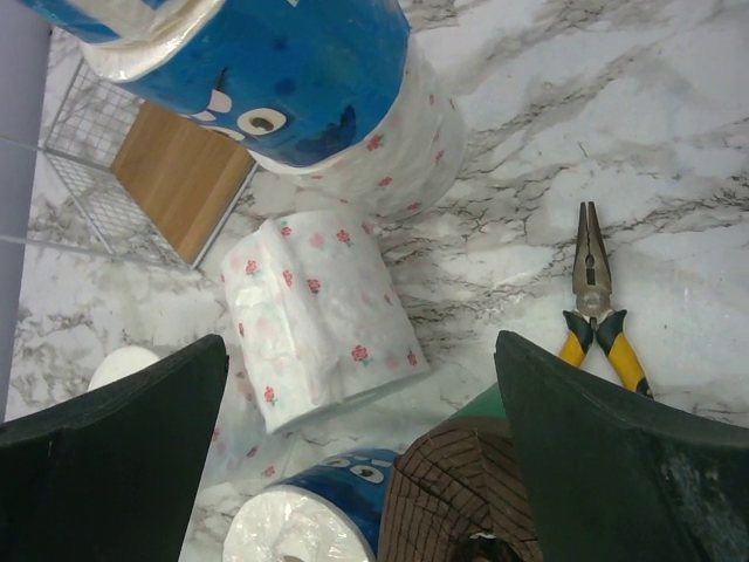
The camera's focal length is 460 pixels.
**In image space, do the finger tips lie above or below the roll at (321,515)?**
Above.

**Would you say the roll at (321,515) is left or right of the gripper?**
Left.

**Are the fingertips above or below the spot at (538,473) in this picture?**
Above.

